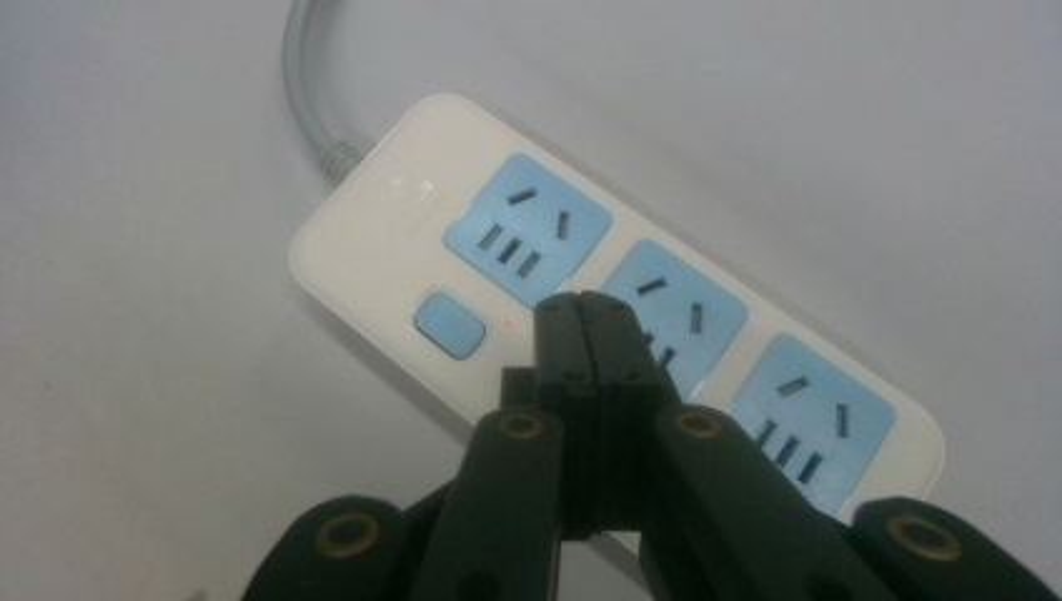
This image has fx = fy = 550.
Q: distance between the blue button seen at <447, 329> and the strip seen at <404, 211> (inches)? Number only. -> 1.4
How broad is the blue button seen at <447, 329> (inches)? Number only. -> 0.4
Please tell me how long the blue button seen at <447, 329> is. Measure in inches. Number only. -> 0.7
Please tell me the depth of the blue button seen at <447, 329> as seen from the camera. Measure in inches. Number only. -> 5.5
